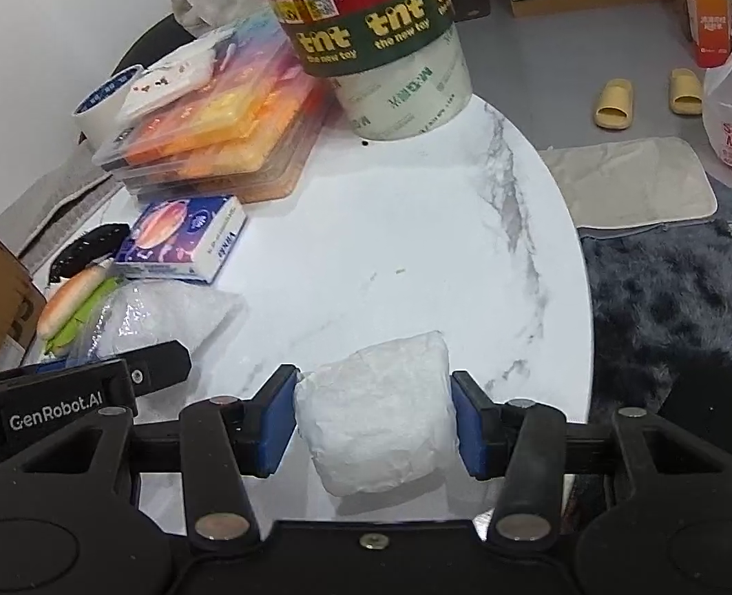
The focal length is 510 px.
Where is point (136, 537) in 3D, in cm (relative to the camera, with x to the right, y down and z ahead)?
(-2.8, 3.0, 5.3)

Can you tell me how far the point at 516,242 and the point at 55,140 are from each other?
94.7 centimetres

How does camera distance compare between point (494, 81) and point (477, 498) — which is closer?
point (477, 498)

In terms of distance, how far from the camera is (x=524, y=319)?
19.0 cm

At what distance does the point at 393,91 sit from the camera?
0.267 metres

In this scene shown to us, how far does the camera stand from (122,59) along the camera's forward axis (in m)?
0.835

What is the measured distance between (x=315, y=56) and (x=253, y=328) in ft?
0.483

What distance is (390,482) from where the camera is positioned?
0.408ft

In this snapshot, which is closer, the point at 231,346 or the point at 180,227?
the point at 231,346

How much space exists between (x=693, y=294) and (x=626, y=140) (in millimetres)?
534

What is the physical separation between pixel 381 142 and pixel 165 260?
5.63 inches

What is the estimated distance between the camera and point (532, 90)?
1.482 meters

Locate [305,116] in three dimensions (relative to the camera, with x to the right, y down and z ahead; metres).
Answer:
(-0.038, -0.112, 0.303)

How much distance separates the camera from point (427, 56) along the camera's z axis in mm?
255

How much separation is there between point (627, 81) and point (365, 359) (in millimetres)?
1538

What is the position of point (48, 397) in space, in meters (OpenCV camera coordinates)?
(-0.092, 0.031, 0.126)

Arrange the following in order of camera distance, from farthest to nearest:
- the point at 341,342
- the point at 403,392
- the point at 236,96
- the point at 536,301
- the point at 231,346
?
the point at 236,96 > the point at 231,346 > the point at 341,342 > the point at 536,301 > the point at 403,392

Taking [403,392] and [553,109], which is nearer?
[403,392]

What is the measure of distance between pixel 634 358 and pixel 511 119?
0.861 meters

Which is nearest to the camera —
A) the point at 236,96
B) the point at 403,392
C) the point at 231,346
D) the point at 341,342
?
the point at 403,392

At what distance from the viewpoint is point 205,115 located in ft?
0.892

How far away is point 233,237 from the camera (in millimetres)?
281

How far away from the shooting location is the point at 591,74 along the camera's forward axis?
1.431 metres
